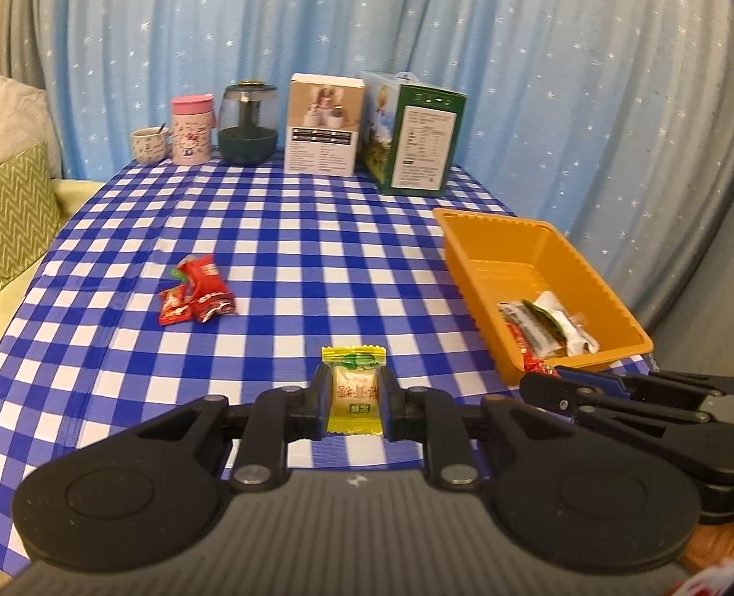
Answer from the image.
How much depth separates the yellow candy at (352, 391) from the spot at (418, 200)?
Answer:
0.469 m
Report the depth value at the spot at (197, 4).
Answer:
0.610 m
The spot at (312, 565) or the spot at (383, 71), farther from camera?
Answer:
The spot at (383, 71)
distance the yellow candy at (352, 391) and the spot at (312, 565)
Answer:
0.101 m
What's the distance to the spot at (547, 58) from the camera position?
Answer:
0.665 m
